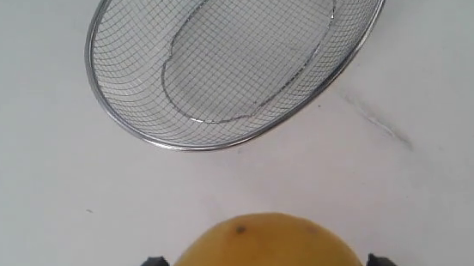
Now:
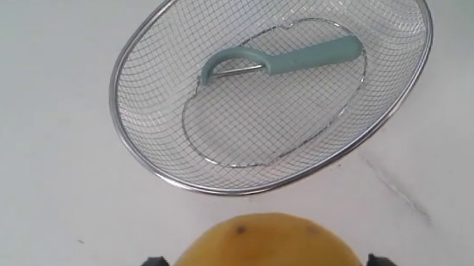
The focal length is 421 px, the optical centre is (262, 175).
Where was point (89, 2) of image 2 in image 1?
out of view
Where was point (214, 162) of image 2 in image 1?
[199, 121]
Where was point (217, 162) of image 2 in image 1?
[202, 120]
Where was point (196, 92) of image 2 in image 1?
[171, 53]
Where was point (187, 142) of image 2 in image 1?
[171, 104]
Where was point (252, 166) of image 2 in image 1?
[236, 118]
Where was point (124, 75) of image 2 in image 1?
[97, 47]
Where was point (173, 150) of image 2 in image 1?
[158, 114]
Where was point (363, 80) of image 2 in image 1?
[333, 16]
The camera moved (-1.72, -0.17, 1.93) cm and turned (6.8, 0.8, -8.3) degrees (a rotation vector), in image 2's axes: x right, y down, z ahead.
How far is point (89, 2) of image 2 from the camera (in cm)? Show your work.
Same point in image 1: out of view, so can't triangulate
Depth ~ 47.5 cm
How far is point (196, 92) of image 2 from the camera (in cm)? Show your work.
Same point in image 1: (171, 53)
Lens distortion: small
Without the rotation = (171, 53) rotated by (-6.8, -0.8, 8.3) degrees = (182, 93)
Shift in x = 182 - 196 = -14 px
Pixels from centre = 182 - 262 = -80 px
Depth = (focal length * move right - pixels from centre * move ahead) / shift = (421 * (-1.72) - (-80) * 1.93) / (-14) = (-724.12 - (-154.4)) / (-14) = -569.72 / (-14) = 40.7 cm
